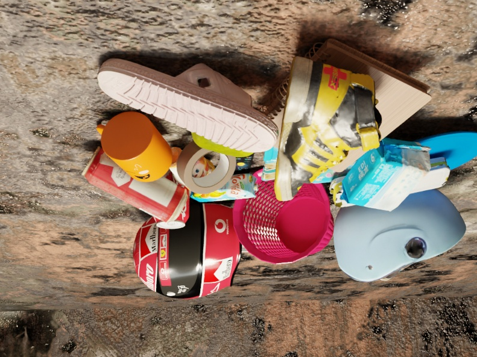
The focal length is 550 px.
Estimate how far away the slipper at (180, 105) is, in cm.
71.1
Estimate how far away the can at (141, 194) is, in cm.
92.7
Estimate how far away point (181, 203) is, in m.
0.986
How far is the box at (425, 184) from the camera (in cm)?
96.6
